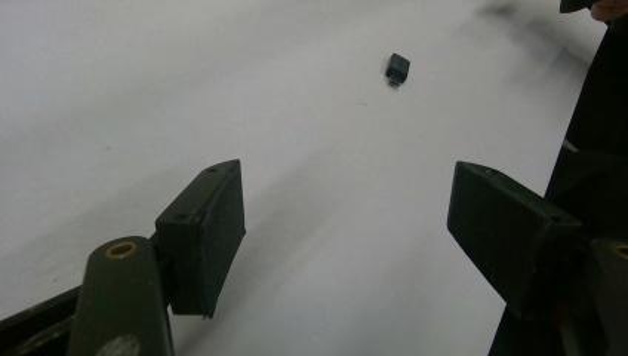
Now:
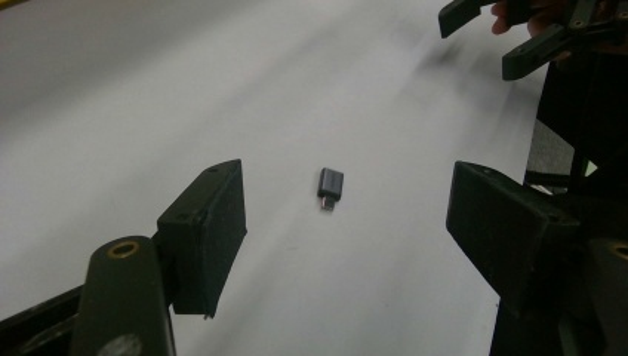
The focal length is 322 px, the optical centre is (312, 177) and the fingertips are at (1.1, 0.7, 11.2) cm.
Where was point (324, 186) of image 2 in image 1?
[393, 65]
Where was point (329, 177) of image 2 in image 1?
[398, 60]
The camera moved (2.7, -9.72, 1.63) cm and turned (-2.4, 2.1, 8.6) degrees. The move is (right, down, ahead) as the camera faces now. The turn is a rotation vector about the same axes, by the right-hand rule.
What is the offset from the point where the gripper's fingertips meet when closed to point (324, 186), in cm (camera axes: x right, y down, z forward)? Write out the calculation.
Same point in image 1: (393, 65)
Lens distortion: small
Corrected for the turn = (393, 65) rotated by (2.4, -2.1, -8.6) degrees = (363, 40)
Shift in y = 40 - 186 = -146 px
Pixels from centre = 40 - 177 = -137 px
Depth = (focal length × move down - pixels from centre × move ahead) / shift = (322 × (-9.72) - (-137) × 1.63) / (-146) = (-3129.84 - (-223.31)) / (-146) = -2906.53 / (-146) = 19.9 cm
Right of the camera = (x - centre x) × depth / focal length = (324 - 312) × 19.9 / 322 = 0.7 cm
Down from the camera = (y - centre y) × depth / focal length = (186 - 177) × 19.9 / 322 = 0.6 cm
From the fingertips = (right, down, depth) - fingertips = (0.7, 0.6, 19.9) - (1.1, 0.7, 11.2) = (-0.4, -0.1, 8.7) cm
Is that point where the fingertips would close? no
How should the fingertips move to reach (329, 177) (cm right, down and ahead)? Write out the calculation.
Same point in image 1: (398, 60)
Lens distortion: small
Corrected for the turn = (398, 60) rotated by (2.4, -2.1, -8.6) degrees = (367, 35)
Shift in y = 35 - 177 = -142 px
Pixels from centre = 35 - 177 = -142 px
Depth = (focal length × move down - pixels from centre × move ahead) / shift = (322 × (-9.72) - (-142) × 1.63) / (-142) = (-3129.84 - (-231.46)) / (-142) = -2898.38 / (-142) = 20.4 cm
Right of the camera = (x - centre x) × depth / focal length = (329 - 312) × 20.4 / 322 = 1.1 cm
Down from the camera = (y - centre y) × depth / focal length = (177 - 177) × 20.4 / 322 = 0.0 cm
From the fingertips = (right, down, depth) - fingertips = (1.1, 0.0, 20.4) - (1.1, 0.7, 11.2) = (0.0, -0.7, 9.2) cm
Is that point where the fingertips would close? no
